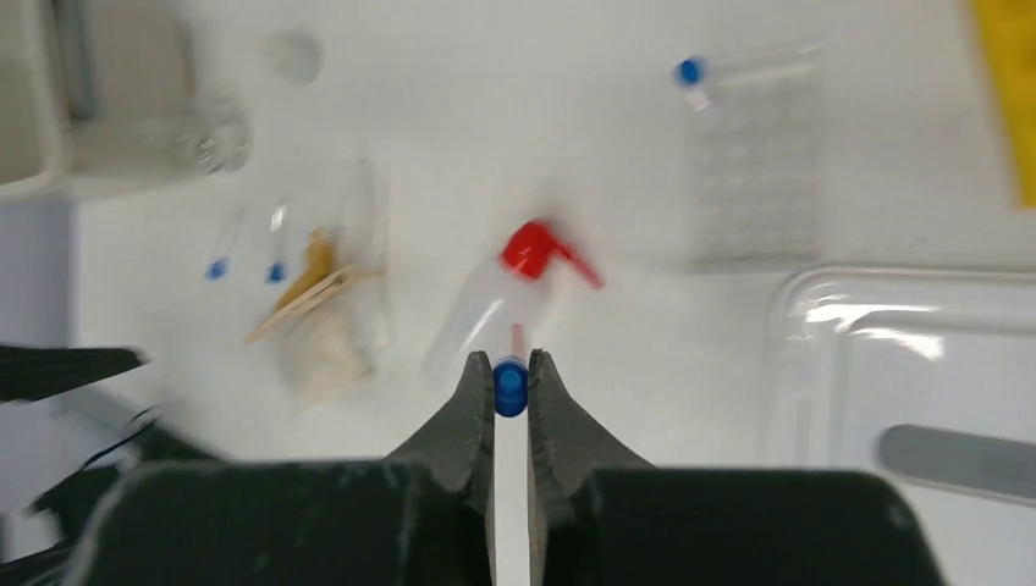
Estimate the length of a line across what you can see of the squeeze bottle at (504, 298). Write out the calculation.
Physical size: about 14.4 cm
Endpoints: (425, 357), (572, 249)
Size in pixels = sqrt((572 - 425)^2 + (357 - 249)^2) = 182 px
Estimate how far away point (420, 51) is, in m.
0.44
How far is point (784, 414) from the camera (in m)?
0.34
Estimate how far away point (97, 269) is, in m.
0.69
